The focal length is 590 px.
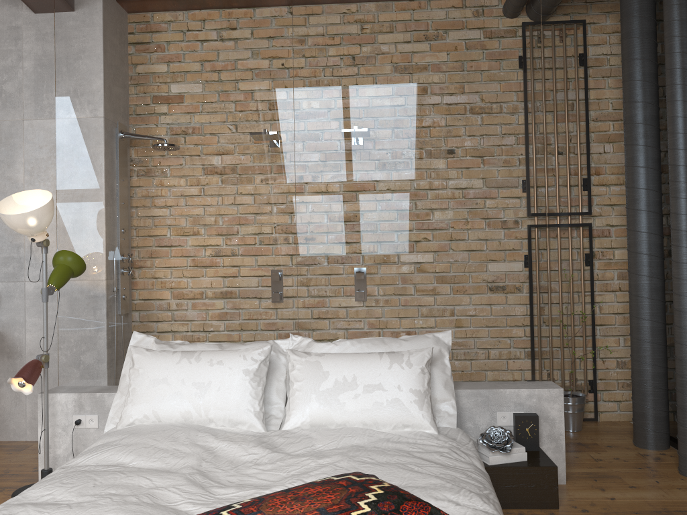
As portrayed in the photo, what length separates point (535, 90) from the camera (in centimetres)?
334

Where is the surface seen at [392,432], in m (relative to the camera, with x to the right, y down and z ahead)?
(0.22, 0.79, 2.69)

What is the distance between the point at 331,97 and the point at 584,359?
238 centimetres

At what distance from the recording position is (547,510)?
2.76 m

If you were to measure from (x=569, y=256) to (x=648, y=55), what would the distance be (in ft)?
4.59

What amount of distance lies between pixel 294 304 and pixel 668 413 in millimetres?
2392

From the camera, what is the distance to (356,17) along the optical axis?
11.2ft

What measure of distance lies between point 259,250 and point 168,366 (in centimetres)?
86

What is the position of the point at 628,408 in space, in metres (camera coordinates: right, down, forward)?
(2.06, 1.09, 4.30)

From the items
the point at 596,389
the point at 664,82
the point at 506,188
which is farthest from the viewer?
the point at 596,389

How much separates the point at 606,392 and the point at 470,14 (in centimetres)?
280

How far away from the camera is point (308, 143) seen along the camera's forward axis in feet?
11.2

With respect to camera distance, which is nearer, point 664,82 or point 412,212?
point 412,212

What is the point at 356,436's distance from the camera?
259 centimetres

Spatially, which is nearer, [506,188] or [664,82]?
[506,188]

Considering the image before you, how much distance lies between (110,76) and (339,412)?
2.35m

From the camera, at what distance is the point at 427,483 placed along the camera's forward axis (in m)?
2.02

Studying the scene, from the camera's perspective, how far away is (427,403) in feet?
9.00

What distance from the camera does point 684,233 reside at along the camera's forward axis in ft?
10.4

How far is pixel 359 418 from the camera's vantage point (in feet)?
8.89

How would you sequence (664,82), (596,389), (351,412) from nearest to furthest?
(351,412)
(664,82)
(596,389)

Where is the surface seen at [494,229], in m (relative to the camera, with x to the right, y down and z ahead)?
(0.85, -0.16, 3.34)

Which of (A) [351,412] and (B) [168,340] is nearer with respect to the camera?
(A) [351,412]
